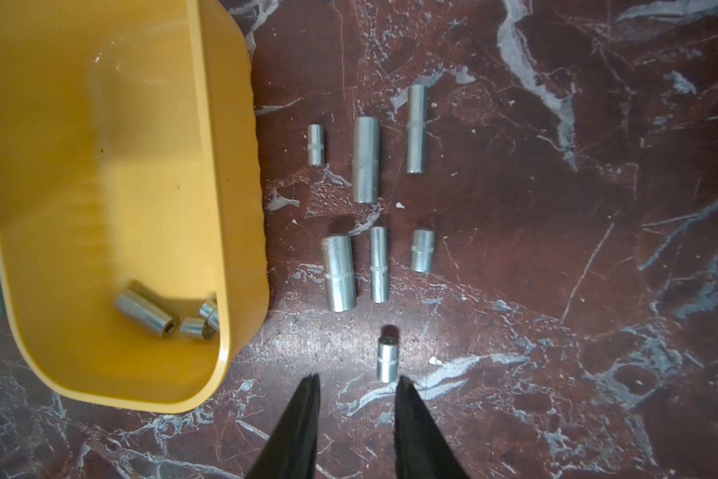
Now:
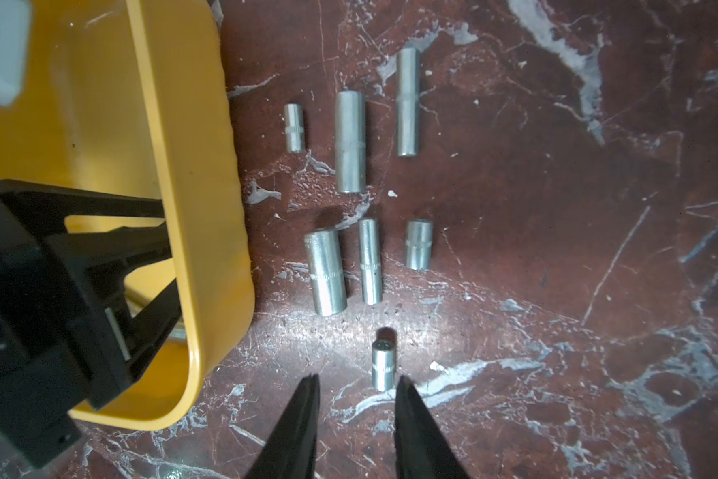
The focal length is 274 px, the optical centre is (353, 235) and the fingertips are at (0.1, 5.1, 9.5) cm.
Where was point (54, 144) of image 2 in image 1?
[83, 149]
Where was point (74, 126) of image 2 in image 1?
[104, 133]
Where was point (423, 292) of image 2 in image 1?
[424, 293]
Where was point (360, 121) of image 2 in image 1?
[375, 142]
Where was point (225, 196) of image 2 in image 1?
[249, 202]
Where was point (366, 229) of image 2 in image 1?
[377, 235]
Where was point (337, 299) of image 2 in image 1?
[348, 297]
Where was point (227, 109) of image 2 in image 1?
[255, 125]
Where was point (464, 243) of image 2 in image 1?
[462, 250]
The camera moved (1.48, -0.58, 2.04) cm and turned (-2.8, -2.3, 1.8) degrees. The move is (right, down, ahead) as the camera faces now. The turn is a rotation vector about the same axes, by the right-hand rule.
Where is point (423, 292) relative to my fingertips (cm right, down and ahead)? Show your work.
In image 1: (424, 293)
Lens distortion: small
Corrected for the turn = (424, 293) rotated by (2.8, 2.3, -1.8) degrees = (437, 277)
Shift in y = 277 - 292 = -15 px
Pixels from centre = 277 - 235 = 42 px
Depth = (focal length * move down - pixels from centre * move ahead) / shift = (274 * (-0.58) - 42 * 2.04) / (-15) = (-158.92 - 85.68) / (-15) = -244.6 / (-15) = 16.3 cm
Right of the camera: about 4.1 cm
Down from the camera: about 3.2 cm
Offset = (right, down, depth) - fingertips = (4.1, 3.2, 16.3) - (0.1, 5.1, 9.5) = (4.0, -1.9, 6.8) cm
Between the fingers? no
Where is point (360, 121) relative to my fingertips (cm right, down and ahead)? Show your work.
In image 1: (375, 142)
Lens distortion: small
Corrected for the turn = (375, 142) rotated by (2.8, 2.3, -1.8) degrees = (383, 126)
Shift in x = 383 - 360 = 23 px
Pixels from centre = 383 - 353 = 30 px
Depth = (focal length * move right - pixels from centre * move ahead) / shift = (274 * 1.48 - 30 * 2.04) / 23 = (405.52 - 61.2) / 23 = 344.32 / 23 = 15.0 cm
Right of the camera: about 0.4 cm
Down from the camera: about -5.8 cm
Offset = (right, down, depth) - fingertips = (0.4, -5.8, 15.0) - (0.1, 5.1, 9.5) = (0.3, -10.9, 5.5) cm
Between the fingers? no
